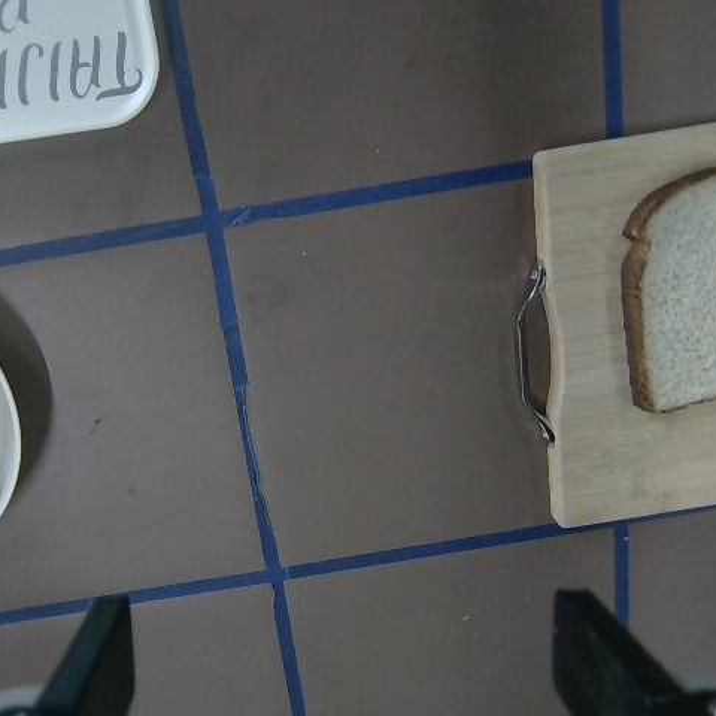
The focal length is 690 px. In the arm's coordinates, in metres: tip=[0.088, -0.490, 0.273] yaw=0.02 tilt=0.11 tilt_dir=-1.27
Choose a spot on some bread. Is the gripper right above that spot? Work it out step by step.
Bread: pixel (692, 261)
Where the gripper would land: (292, 355)
Gap right in the image ≈ 0.229 m
Gap up in the image ≈ 0.053 m
Image right, in the arm's axes = (cos(yaw), sin(yaw)) = (cos(0.02), sin(0.02)) = (1.000, 0.020)
Image up, in the arm's axes = (-sin(yaw), cos(yaw)) = (-0.020, 1.000)
Move = gap right × image right + gap up × image up = 0.229 × (1.000, 0.020) + 0.053 × (-0.020, 1.000) = (0.228, 0.058) m
Target = tip + move = (0.088, -0.490) + (0.228, 0.058) = (0.316, -0.432) m
Length of the move = √(0.228² + 0.058²) = 0.235 m
Lined up (within 0.02 m)? 0.235 ≥ 0.02, so no
